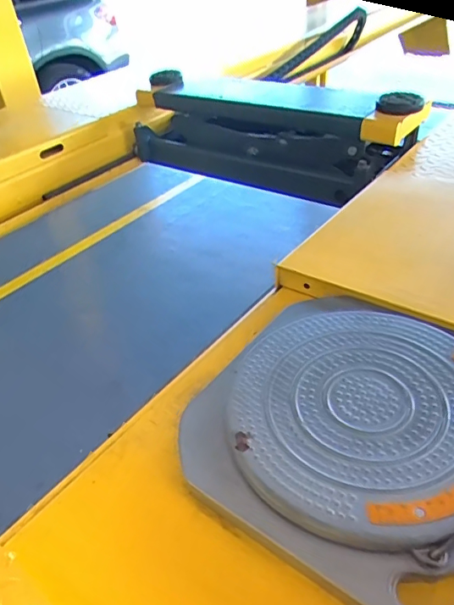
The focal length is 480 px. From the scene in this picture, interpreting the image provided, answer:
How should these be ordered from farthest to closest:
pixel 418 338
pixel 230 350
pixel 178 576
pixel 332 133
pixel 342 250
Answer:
pixel 332 133, pixel 342 250, pixel 230 350, pixel 418 338, pixel 178 576

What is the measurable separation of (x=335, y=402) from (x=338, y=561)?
177 millimetres

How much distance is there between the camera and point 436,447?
20.40 inches

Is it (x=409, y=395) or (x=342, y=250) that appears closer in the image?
(x=409, y=395)

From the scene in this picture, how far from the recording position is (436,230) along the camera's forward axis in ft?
2.960

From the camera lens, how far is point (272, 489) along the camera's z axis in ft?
1.661

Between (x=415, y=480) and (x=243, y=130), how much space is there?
44.66 inches

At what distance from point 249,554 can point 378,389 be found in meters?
0.240

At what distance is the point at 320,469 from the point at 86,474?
28.4 centimetres

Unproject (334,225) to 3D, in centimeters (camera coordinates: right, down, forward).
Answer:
(21.2, -15.0, 94.8)

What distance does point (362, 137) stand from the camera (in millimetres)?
1199

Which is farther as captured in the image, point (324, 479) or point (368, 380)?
point (368, 380)

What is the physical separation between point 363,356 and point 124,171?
50.25 inches

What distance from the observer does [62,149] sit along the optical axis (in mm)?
1516

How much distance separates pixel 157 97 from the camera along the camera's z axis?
1.583 m

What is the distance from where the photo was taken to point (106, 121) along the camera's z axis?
161.2cm

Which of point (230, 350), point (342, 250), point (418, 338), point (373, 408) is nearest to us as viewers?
point (373, 408)

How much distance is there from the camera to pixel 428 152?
106.2 centimetres

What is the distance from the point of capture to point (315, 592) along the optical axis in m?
0.464

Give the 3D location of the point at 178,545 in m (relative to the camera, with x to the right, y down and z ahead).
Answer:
(-0.052, 0.259, 0.515)

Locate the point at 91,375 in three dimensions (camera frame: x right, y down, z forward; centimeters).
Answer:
(-71.3, 38.7, 255.1)

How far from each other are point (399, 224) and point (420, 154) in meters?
0.234
